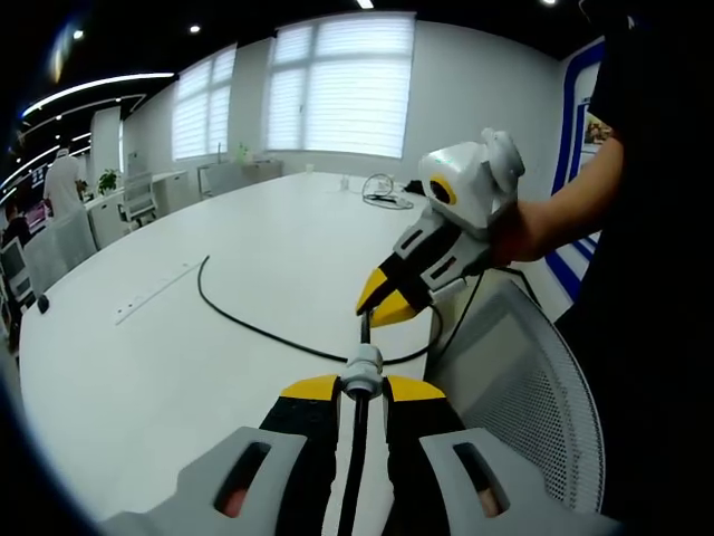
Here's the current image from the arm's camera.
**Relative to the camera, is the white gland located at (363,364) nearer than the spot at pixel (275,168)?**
Yep

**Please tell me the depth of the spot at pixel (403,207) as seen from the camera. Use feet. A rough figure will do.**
~4 feet

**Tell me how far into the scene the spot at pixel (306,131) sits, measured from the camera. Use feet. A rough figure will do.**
~8 feet

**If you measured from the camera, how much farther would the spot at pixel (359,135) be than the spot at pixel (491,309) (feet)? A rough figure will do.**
~7 feet

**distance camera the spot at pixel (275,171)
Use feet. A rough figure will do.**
~9 feet

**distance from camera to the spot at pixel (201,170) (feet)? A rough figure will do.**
~9 feet

